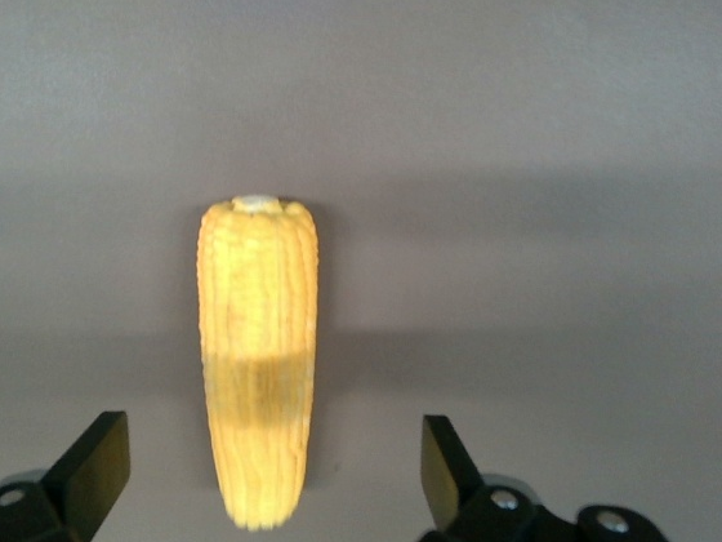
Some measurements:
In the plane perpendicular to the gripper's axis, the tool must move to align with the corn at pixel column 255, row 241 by 11 millimeters left and 57 millimeters up.
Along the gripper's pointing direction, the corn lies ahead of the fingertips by 39 millimeters.
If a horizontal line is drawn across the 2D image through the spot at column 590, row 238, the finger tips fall below it.
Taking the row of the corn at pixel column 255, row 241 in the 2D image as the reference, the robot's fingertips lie below it.
